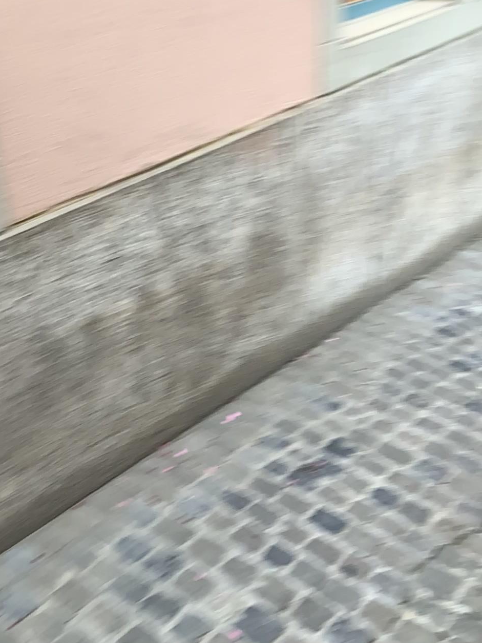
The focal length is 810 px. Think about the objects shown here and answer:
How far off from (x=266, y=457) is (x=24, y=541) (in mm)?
766

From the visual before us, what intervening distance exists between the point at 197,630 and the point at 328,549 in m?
0.45

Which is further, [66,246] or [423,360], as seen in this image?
[423,360]

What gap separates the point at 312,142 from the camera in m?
2.92

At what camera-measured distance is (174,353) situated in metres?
2.56

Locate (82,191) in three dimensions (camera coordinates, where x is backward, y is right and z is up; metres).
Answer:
(-2.05, -0.41, 0.33)

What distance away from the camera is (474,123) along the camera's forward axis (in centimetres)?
398

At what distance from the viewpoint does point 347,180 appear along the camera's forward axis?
3.17 meters

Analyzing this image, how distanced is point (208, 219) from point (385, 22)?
4.06 feet

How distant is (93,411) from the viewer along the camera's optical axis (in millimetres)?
2325

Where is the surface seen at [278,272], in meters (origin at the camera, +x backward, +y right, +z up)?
(-2.91, 0.13, 0.17)

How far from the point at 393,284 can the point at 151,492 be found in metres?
1.78

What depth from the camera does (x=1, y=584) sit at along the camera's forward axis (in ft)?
6.80

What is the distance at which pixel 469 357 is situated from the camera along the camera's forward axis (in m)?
3.18

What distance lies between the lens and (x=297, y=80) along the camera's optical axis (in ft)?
8.74

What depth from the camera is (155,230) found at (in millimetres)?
2350

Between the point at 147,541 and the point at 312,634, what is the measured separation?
0.51 meters

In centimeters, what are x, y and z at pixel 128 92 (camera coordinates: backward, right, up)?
(-214, -30, 61)

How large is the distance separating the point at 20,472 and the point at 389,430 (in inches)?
47.9
